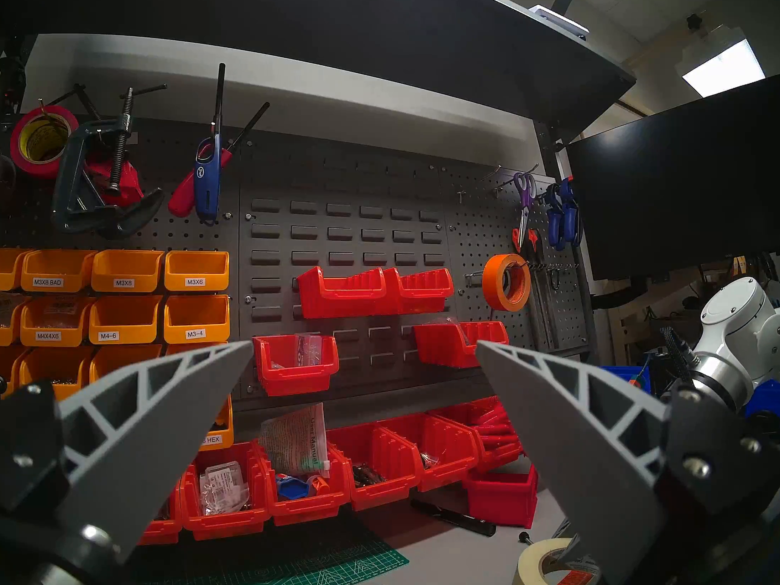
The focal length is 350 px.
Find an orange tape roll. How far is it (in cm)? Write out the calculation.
Pixel: (497, 288)
Opposite edges: (506, 254), (506, 311)
Apparent size = 311 - 254 = 57 px
Actual size ≈ 11.3 cm
Distance from the camera = focal length * actual size / apparent size = 350 * 11.3 / 57 = 69.4 cm
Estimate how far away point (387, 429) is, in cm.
55.1
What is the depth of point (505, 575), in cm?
35.1
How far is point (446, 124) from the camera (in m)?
1.039
